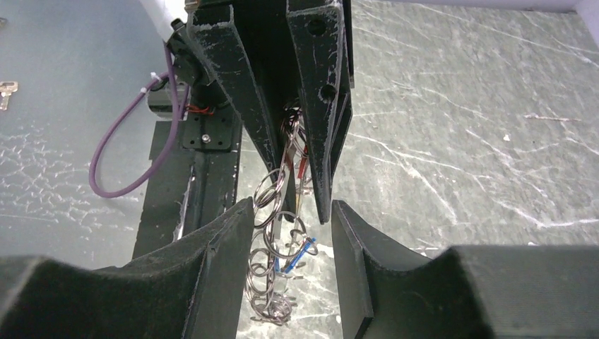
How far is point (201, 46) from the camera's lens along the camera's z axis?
13.1 cm

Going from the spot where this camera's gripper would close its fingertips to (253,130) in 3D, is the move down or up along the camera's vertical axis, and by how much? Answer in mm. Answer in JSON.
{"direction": "up", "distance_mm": 39}

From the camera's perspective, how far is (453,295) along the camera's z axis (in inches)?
1.39

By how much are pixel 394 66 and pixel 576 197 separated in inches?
13.96

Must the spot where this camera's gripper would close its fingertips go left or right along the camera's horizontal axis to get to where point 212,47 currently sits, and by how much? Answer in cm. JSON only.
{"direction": "left", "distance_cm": 3.4}

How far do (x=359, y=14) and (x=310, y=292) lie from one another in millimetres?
522

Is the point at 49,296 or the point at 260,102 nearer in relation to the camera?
the point at 49,296

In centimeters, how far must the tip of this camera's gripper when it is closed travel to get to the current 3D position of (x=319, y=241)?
27.2

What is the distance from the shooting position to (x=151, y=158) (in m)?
0.43

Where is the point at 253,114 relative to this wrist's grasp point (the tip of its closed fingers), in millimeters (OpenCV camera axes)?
(-21, -46, 7)

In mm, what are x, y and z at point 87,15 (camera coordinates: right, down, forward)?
(-390, -273, 543)

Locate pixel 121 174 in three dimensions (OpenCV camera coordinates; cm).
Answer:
(-25.5, 0.9, 42.1)

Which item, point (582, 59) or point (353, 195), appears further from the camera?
point (582, 59)

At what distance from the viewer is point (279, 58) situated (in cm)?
15.8

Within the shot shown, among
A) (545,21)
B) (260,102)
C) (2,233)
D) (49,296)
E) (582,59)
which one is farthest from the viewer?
(545,21)

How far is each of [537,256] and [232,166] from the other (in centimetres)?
43.0

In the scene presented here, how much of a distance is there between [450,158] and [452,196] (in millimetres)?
64

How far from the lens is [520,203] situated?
0.46 m

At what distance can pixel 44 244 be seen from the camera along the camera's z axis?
375mm

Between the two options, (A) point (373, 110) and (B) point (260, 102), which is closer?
(B) point (260, 102)

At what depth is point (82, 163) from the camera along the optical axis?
1.392 ft

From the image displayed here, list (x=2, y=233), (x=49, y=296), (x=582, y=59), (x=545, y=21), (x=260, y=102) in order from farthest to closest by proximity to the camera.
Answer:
(x=545, y=21)
(x=582, y=59)
(x=2, y=233)
(x=260, y=102)
(x=49, y=296)

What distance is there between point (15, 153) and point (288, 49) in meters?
0.48

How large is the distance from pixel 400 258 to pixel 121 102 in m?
0.52

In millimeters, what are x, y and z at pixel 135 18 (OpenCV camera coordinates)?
(-307, -271, 548)

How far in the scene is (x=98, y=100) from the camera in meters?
0.47

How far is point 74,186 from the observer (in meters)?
0.41
